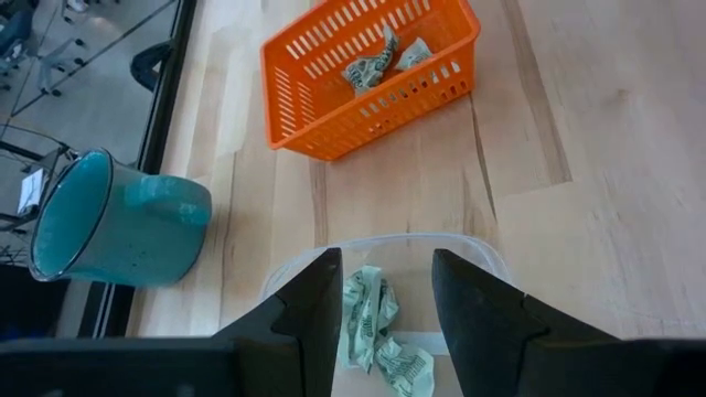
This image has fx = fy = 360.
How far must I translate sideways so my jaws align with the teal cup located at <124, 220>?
18.8 cm left
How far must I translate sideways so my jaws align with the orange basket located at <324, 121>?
3.1 cm left
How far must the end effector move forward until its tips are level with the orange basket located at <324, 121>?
13.9 cm
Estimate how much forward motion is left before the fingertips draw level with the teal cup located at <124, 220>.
15.3 cm
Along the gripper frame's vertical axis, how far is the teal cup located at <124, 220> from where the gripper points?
5.0 cm down
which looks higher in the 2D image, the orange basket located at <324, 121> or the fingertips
the orange basket located at <324, 121>
